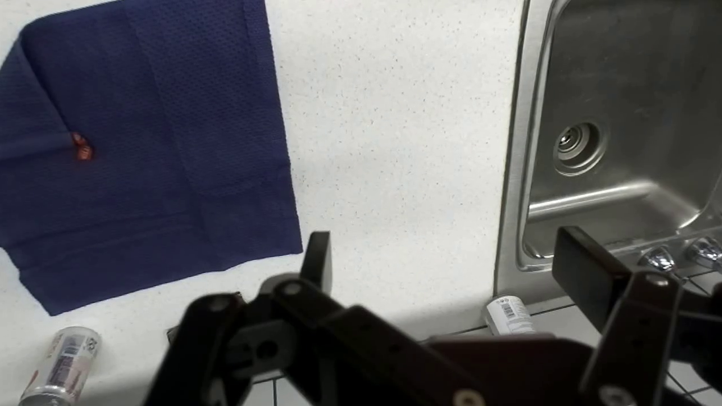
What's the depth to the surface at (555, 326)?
roughly 72.3 centimeters

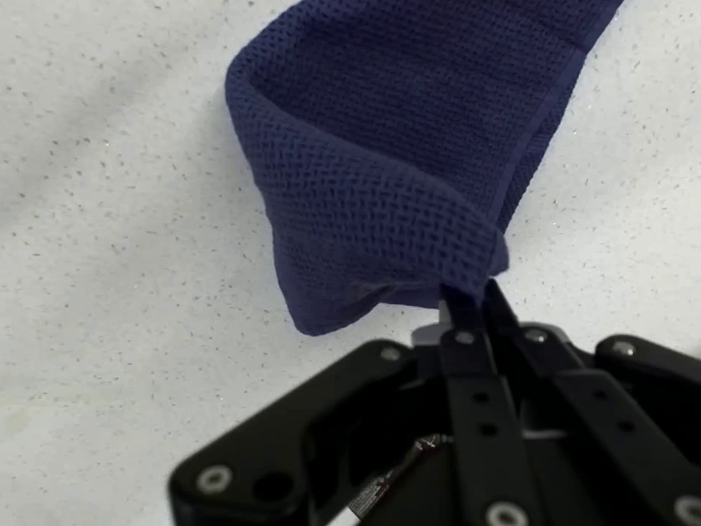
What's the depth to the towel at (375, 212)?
roughly 17.0 centimeters

